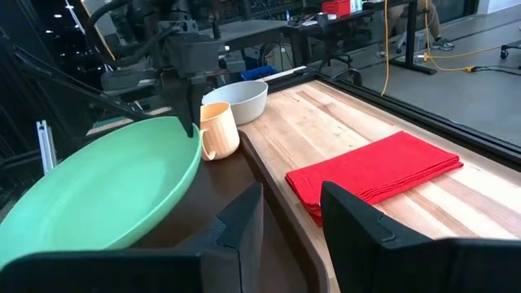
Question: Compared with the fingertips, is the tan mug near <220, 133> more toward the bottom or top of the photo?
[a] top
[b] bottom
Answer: [a] top

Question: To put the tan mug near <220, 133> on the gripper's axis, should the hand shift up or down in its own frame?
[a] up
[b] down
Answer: [b] down

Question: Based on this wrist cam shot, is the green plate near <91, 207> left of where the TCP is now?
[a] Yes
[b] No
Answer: [a] Yes

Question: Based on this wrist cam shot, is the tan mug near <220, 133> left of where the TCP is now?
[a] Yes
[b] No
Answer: [a] Yes

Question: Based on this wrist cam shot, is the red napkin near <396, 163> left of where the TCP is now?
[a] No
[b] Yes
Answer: [a] No

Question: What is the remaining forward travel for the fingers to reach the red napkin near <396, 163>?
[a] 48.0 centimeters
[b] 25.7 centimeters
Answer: [b] 25.7 centimeters

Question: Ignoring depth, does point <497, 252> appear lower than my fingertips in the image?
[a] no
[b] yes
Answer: [b] yes

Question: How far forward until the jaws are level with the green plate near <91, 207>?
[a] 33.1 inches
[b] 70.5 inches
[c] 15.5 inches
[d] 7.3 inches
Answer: [d] 7.3 inches

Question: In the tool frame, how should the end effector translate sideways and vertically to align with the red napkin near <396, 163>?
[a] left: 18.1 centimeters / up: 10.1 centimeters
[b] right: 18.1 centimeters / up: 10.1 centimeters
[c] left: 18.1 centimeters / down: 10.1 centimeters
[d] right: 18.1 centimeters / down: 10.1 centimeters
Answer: [d] right: 18.1 centimeters / down: 10.1 centimeters

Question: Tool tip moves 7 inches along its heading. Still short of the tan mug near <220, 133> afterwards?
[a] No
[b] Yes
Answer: [b] Yes

